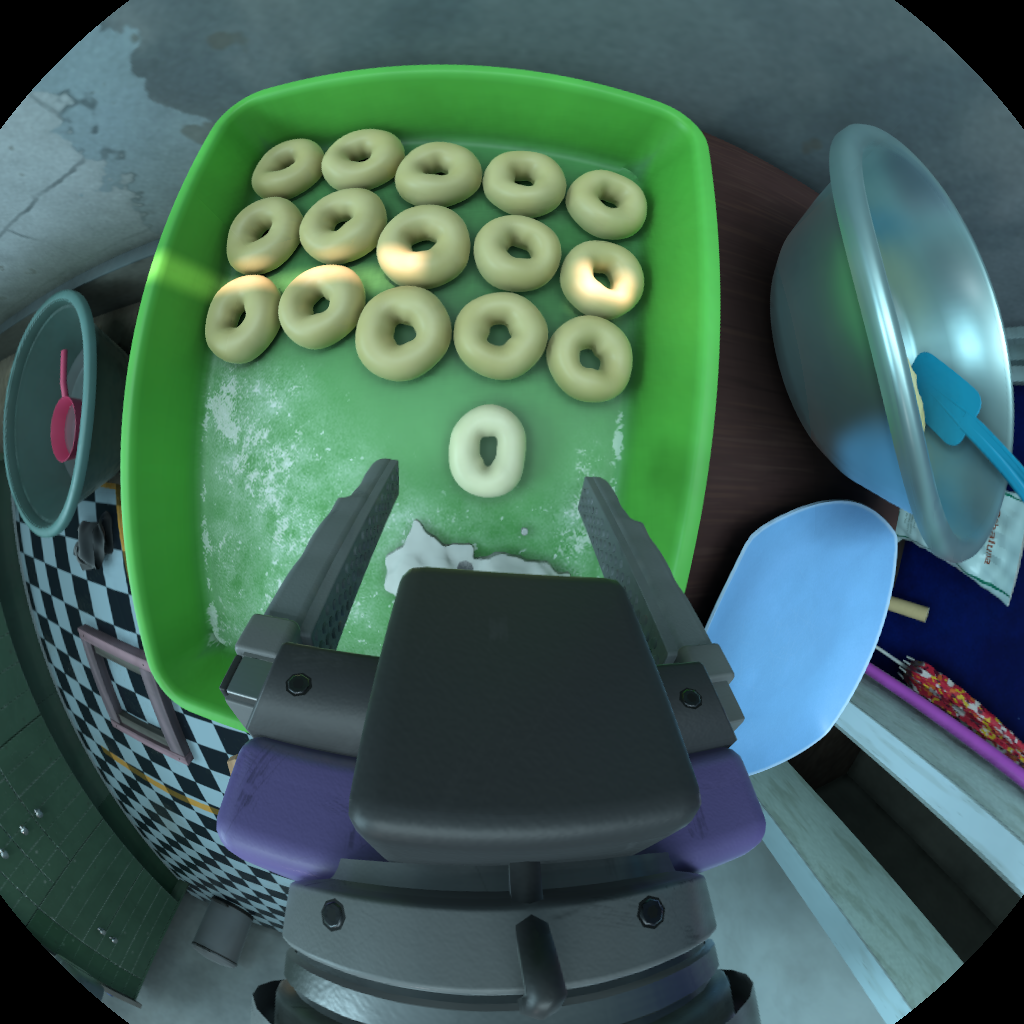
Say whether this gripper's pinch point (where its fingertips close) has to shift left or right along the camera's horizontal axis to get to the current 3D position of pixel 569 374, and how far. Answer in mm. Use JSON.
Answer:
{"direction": "right", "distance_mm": 39}

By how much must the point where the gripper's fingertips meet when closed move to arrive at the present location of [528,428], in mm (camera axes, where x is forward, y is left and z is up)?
(46, -19, 35)

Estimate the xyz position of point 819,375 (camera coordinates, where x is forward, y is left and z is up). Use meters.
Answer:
(0.163, -0.177, 0.079)

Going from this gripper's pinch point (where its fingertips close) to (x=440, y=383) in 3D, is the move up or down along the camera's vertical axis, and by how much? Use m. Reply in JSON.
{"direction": "up", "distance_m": 0.060}

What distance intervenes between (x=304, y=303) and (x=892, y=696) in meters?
0.922

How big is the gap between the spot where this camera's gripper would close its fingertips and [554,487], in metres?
0.063

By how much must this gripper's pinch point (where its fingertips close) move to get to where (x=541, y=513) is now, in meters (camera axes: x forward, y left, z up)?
(0.055, -0.026, -0.013)

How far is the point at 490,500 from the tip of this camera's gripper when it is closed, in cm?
5.2

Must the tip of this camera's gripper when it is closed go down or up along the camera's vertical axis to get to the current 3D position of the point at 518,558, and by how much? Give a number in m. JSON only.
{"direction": "down", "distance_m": 0.039}

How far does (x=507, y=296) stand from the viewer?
181mm

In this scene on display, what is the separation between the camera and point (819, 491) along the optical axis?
0.244m

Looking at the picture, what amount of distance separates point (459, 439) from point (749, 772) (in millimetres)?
389

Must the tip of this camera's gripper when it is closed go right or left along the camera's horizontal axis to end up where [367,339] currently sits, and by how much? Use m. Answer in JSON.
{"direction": "left", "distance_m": 0.066}

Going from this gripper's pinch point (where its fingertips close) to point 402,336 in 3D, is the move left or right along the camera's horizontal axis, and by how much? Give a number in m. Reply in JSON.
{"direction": "left", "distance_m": 0.054}

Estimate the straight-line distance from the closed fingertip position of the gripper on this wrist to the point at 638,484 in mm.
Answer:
88

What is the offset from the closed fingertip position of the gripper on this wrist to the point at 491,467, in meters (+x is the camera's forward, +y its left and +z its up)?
(0.036, 0.002, 0.012)

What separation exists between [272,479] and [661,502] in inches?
8.91

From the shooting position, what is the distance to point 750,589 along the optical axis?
0.799 feet

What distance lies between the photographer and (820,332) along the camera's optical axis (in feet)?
0.481

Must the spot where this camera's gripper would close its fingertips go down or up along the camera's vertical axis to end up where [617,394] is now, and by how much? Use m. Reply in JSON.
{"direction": "up", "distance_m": 0.053}
